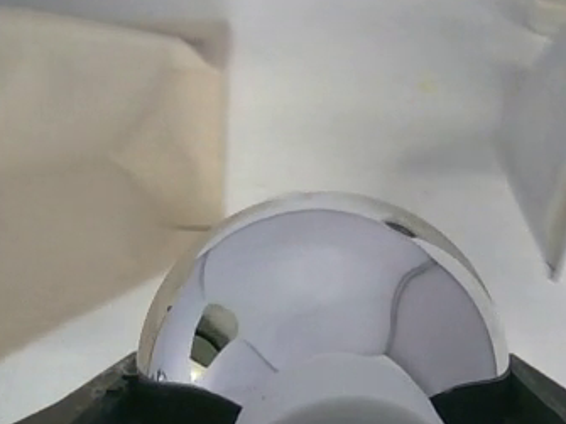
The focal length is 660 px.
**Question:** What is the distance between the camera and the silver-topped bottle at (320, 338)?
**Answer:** approx. 4.4 in

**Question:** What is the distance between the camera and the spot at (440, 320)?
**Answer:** approx. 4.5 in

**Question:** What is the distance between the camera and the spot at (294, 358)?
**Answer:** approx. 4.3 in

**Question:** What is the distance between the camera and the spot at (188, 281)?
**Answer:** approx. 4.7 in

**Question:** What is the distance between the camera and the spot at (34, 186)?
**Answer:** approx. 11.7 in

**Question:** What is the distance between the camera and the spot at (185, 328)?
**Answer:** approx. 4.6 in

